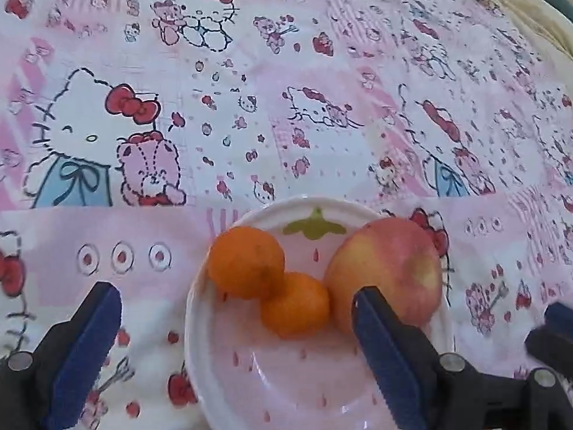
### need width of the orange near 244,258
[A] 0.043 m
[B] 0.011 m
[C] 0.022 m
A

